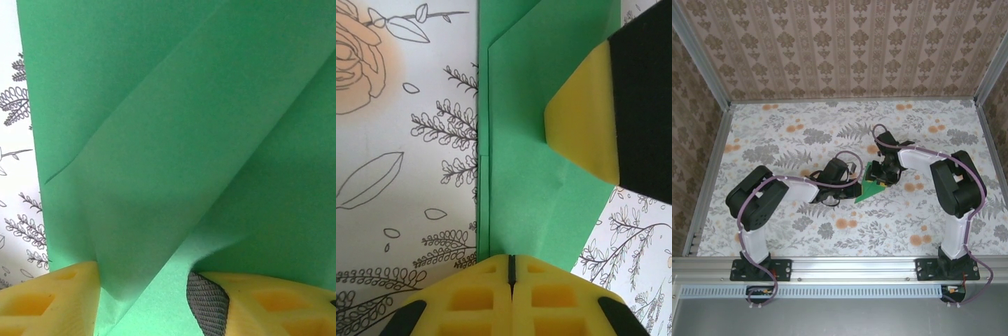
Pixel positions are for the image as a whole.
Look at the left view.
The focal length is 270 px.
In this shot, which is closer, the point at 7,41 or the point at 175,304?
the point at 7,41

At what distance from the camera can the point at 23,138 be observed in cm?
8.6

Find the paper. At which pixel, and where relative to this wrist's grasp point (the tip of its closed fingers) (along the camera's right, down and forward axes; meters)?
[192,126], offset (0.010, -0.046, -0.026)

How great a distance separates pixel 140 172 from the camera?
7.6 cm

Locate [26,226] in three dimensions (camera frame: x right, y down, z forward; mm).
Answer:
(-56, 23, 105)

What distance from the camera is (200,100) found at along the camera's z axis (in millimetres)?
64

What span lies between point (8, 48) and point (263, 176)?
0.077 meters

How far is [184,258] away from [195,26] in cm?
6.5

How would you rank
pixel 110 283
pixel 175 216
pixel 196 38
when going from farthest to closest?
1. pixel 110 283
2. pixel 175 216
3. pixel 196 38

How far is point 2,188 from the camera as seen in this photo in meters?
0.099

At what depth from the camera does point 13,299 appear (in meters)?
0.064

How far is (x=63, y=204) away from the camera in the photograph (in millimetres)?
92

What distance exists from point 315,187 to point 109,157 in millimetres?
53

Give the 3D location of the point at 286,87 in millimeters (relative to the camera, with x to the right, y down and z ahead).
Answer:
(25, -17, 58)

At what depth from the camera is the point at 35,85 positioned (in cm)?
7.6

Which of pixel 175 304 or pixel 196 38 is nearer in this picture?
pixel 196 38

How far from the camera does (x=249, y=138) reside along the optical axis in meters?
0.065
